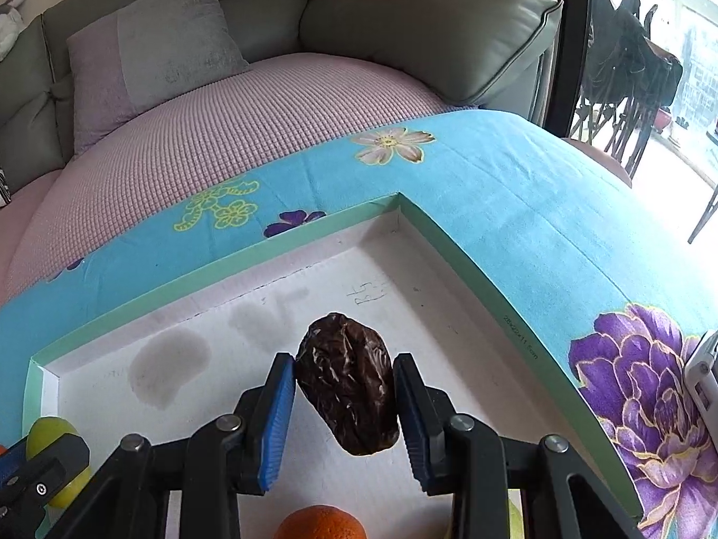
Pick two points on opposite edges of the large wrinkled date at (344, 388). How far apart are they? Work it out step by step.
Real size ≈ 3.1 cm
Edge pixels: (312, 405), (390, 364)
Size in pixels = √((390 − 312)² + (405 − 364)²) = 88 px
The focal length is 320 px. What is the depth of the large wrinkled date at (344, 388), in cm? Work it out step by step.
Distance = focal length × real size / size in pixels = 320 × 3.1 / 88 = 11.3 cm
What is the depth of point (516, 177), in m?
0.239
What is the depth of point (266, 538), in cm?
10.9
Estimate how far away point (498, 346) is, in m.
0.152
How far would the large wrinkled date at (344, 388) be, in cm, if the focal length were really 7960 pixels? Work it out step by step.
Distance = focal length × real size / size in pixels = 7960 × 3.1 / 88 = 280.4 cm
